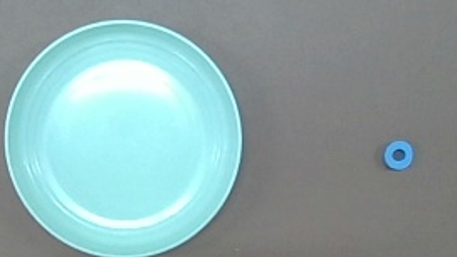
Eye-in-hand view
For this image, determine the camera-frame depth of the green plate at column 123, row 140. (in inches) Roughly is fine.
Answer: Roughly 22 inches
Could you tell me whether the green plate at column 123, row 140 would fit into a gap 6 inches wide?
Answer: No
